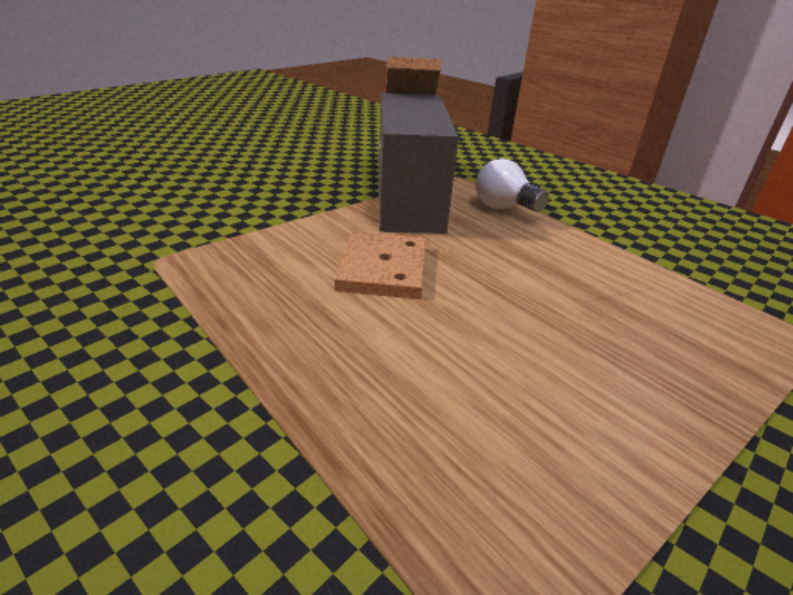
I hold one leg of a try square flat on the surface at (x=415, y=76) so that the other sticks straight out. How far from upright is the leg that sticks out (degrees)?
54°

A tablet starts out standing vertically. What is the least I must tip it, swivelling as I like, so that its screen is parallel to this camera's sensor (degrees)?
34°

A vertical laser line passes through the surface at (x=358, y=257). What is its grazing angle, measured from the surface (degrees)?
90°

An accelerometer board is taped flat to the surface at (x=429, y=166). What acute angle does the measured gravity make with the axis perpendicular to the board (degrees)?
90°

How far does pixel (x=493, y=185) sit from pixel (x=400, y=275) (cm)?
12.5 centimetres

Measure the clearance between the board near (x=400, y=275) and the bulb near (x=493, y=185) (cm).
7.6 centimetres

